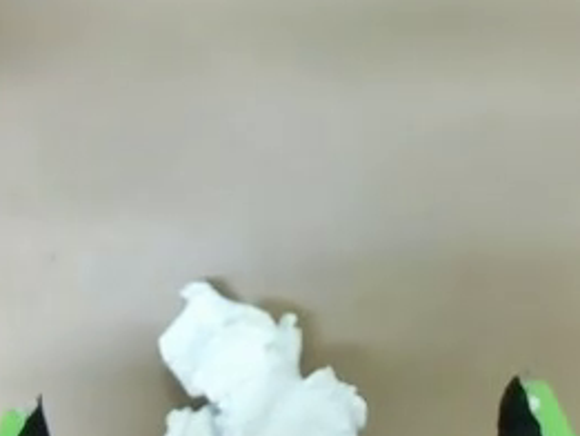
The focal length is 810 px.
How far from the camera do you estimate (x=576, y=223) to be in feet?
0.614

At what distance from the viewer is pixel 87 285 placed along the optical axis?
0.191m

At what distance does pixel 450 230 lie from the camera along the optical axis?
188 millimetres

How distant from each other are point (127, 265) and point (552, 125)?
106 mm

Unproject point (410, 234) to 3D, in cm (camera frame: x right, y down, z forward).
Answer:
(2.8, 0.4, 18.8)

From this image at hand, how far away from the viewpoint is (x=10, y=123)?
0.189 metres

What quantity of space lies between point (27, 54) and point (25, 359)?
0.075 metres

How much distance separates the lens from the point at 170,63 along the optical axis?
0.187 m

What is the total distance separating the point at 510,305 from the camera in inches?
7.44

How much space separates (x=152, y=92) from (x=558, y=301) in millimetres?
109

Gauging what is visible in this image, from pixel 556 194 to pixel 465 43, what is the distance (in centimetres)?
4.2

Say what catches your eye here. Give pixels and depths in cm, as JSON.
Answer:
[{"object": "paper wad", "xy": [245, 430], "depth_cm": 15.8}]

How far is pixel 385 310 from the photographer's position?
19.0 cm

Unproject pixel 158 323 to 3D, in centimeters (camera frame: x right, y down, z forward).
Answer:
(-3.1, 2.5, 19.1)

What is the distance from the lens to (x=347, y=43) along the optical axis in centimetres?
18.6
